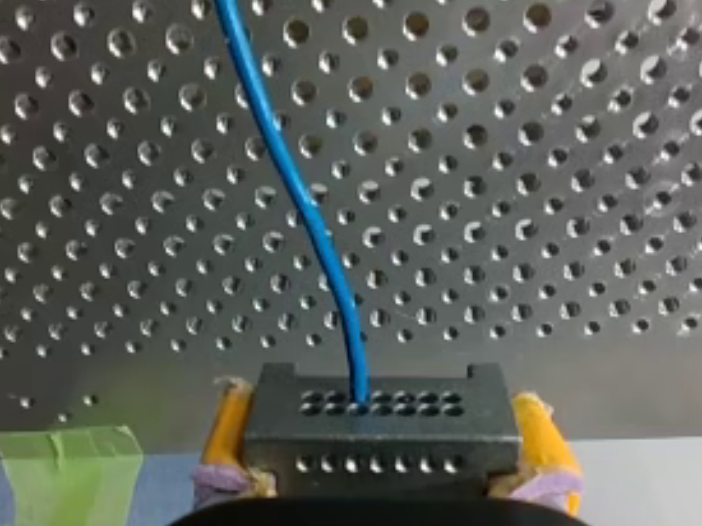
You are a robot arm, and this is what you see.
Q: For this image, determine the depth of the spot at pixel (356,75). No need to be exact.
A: That's 27 cm.
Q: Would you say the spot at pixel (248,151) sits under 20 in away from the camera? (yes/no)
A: Yes
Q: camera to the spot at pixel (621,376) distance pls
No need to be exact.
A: Its depth is about 34 cm.
